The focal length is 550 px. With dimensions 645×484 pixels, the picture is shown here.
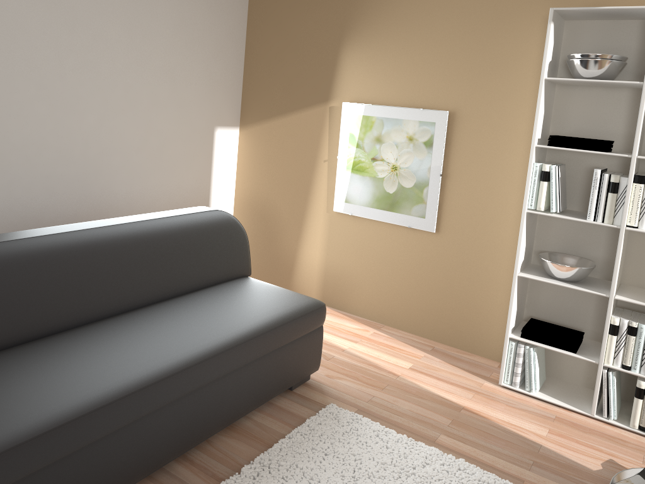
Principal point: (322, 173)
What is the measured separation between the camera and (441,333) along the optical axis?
3757 mm

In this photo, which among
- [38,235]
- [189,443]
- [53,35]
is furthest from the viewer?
[53,35]

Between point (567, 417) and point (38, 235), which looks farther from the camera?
point (567, 417)

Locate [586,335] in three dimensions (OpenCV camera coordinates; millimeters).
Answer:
(1549, 950, 3249)

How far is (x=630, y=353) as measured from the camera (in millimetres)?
2855

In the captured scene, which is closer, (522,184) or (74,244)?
(74,244)

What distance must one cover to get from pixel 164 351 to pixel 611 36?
111 inches

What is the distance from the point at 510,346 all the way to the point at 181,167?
259 cm

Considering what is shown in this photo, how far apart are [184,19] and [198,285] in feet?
6.66

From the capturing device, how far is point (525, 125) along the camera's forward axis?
11.1 feet

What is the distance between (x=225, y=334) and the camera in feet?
8.10

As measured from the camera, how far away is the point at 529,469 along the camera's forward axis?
2482mm

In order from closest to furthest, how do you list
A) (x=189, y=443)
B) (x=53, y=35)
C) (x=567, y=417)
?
(x=189, y=443)
(x=567, y=417)
(x=53, y=35)

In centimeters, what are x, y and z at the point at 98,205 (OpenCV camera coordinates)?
(-147, 21, 364)

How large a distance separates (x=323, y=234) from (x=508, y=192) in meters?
1.44

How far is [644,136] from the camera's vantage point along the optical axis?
3.02 metres

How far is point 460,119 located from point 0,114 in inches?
107

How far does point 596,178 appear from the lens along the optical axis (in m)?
2.90

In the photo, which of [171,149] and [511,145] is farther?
[171,149]

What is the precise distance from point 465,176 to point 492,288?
0.74 meters

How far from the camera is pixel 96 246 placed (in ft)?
8.51

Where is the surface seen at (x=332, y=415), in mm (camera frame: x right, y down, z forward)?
(48, 1180, 2702)

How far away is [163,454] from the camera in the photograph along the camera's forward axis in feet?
7.14
